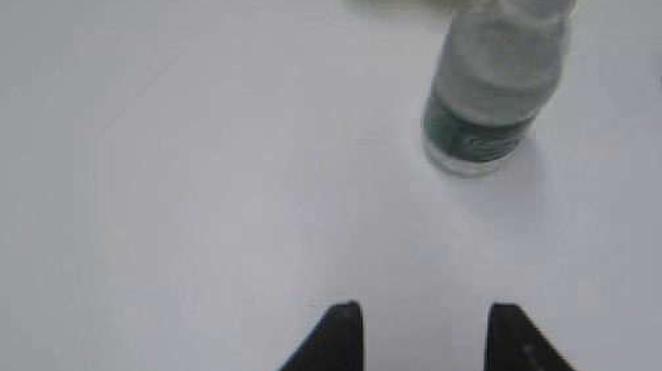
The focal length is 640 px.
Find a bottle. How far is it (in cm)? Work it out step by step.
Position in the image: (498, 71)
Opposite edges: (451, 28), (561, 66)
Apparent span = sqrt((561 - 451)**2 + (66 - 28)**2) = 116 px
Real span ~ 5.3 cm
Distance from the camera = focal length * real span / apparent span = 640 * 5.3 / 116 = 29.2 cm
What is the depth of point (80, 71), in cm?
39.0
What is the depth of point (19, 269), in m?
0.346
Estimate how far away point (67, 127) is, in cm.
37.7
